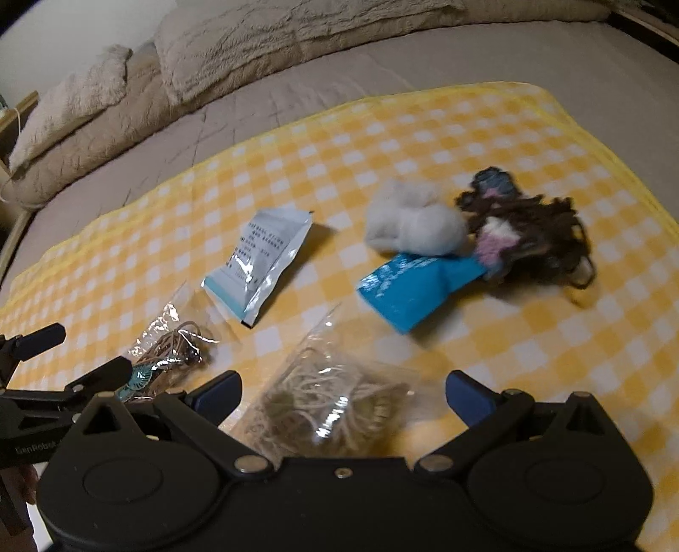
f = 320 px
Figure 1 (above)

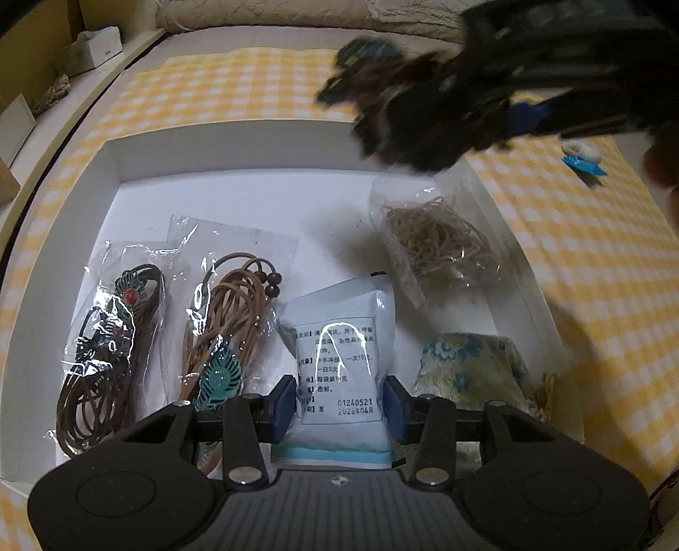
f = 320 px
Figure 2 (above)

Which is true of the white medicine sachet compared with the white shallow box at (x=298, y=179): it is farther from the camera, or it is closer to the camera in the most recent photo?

Closer

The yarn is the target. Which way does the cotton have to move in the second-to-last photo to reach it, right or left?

Right

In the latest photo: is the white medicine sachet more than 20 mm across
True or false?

True

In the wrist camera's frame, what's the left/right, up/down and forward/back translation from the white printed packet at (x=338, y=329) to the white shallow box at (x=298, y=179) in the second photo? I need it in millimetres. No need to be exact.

Left 33 mm; up 116 mm; forward 99 mm

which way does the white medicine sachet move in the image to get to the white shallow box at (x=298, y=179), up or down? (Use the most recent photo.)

Up

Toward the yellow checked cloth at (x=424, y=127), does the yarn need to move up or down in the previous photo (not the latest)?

Up

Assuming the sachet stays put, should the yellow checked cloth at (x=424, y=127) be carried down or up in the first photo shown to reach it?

Down

